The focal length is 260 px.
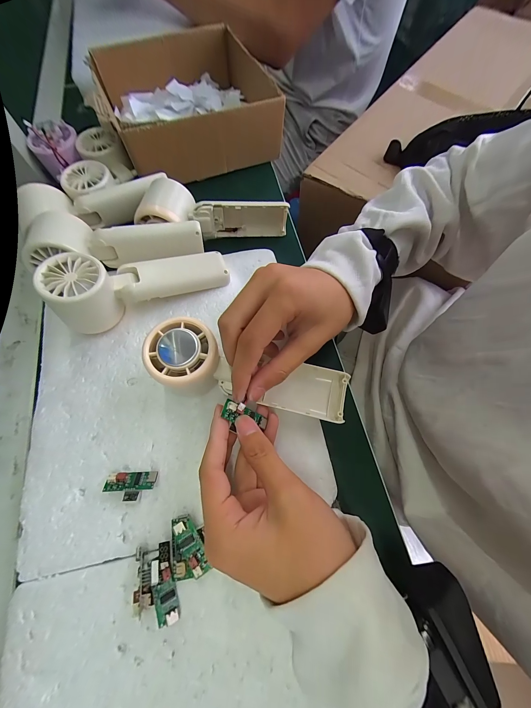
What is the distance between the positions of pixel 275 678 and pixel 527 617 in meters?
0.158

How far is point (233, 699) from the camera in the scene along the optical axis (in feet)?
0.550

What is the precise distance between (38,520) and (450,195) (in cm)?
46.2

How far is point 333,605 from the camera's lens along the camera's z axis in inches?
5.13

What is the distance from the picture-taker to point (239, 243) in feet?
1.087

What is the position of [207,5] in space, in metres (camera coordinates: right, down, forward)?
(-0.104, -0.624, 0.471)

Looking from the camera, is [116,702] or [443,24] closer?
[116,702]

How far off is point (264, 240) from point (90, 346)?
0.754 ft

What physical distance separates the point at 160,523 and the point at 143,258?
0.823ft

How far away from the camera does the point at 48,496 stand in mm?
210

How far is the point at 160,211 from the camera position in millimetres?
269

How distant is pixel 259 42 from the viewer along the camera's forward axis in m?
0.507

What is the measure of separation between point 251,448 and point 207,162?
35.8 centimetres

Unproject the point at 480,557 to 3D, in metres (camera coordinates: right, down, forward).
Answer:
(0.161, 0.153, 0.197)

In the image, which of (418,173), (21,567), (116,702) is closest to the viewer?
(116,702)

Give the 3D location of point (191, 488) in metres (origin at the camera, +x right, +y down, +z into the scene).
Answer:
(-0.060, 0.110, 0.215)

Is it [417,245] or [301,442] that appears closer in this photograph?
[301,442]

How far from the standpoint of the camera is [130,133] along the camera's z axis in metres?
0.285

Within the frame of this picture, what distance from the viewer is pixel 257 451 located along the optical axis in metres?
0.180

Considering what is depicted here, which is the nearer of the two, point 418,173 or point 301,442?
point 301,442

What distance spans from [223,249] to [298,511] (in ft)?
0.978

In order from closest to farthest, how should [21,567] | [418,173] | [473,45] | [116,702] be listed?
[116,702], [21,567], [418,173], [473,45]

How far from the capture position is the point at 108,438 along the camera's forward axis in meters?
0.227
